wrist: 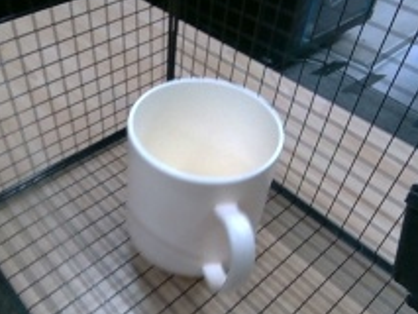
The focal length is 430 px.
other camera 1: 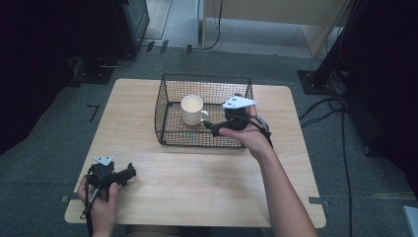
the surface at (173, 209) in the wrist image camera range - 21.1 centimeters
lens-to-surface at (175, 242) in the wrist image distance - 22.8 centimeters
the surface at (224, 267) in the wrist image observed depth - 24.4 centimeters
